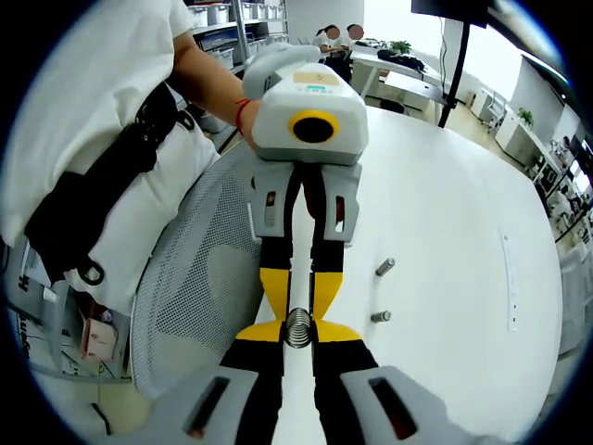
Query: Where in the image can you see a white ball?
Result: I can't answer that: there isn't a white ball in the photo.
